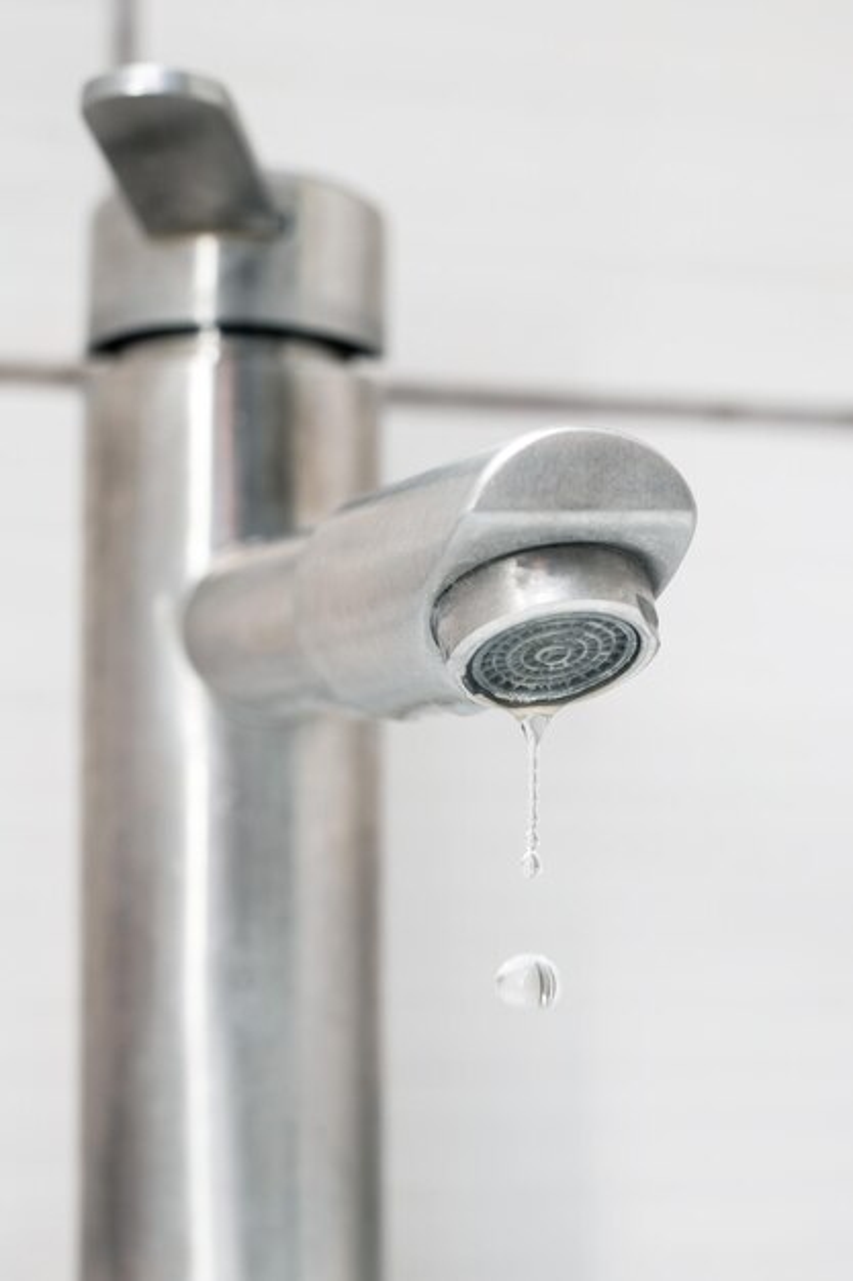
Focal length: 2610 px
**How far apart, point to point, are the faucet lever near x=178, y=152 and the aerator mesh screen near x=553, y=659? (Unit: mm)**
104mm

**Give me the range from the camera to the aerator mesh screen. (Unit: mm)**
326mm

**How far is the surface at x=313, y=240 from the cylindrical metal column near x=221, y=842? (Unit: mm)**
95mm

**Find the real distance, not the image one, between the surface at x=508, y=512 and the surface at x=618, y=833. (Unit: mm)**
204mm

**Between the cylindrical metal column and the surface at x=508, y=512, which is at greater depth?**
The cylindrical metal column

